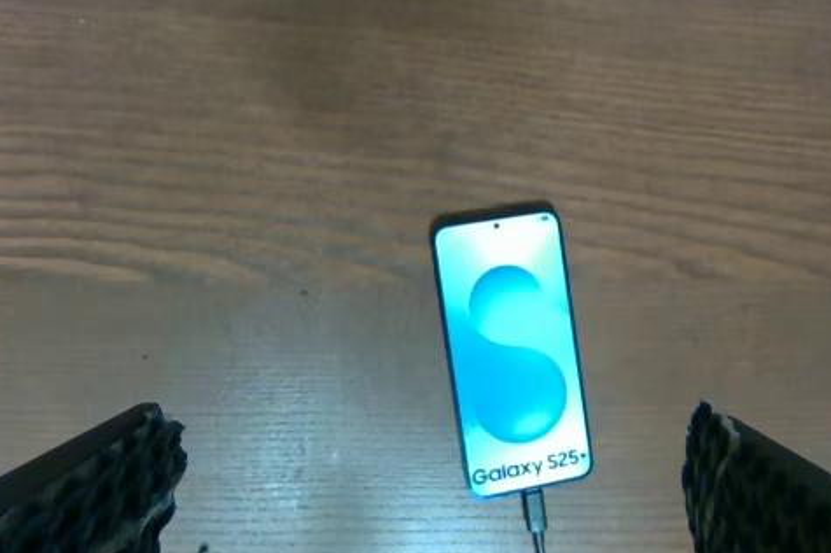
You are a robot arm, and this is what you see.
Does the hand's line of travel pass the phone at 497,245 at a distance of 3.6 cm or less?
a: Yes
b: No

b

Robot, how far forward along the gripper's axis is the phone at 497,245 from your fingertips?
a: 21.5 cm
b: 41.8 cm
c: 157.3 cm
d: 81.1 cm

a

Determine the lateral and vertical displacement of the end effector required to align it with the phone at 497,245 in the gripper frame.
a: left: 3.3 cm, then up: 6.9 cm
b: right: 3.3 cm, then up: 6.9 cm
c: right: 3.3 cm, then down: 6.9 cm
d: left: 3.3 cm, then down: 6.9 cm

c

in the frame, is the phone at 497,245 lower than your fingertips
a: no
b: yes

a

